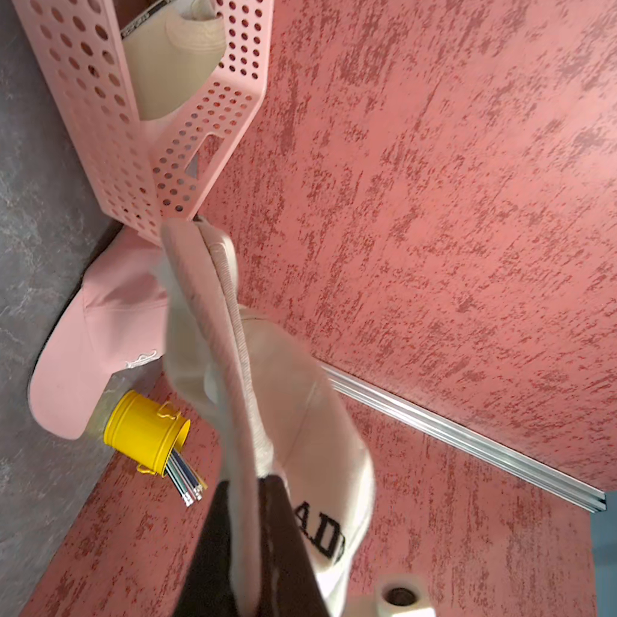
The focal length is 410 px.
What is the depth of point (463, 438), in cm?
87.9
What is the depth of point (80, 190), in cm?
37.8
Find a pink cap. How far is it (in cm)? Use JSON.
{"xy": [107, 336], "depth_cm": 44.3}
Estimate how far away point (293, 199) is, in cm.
63.7
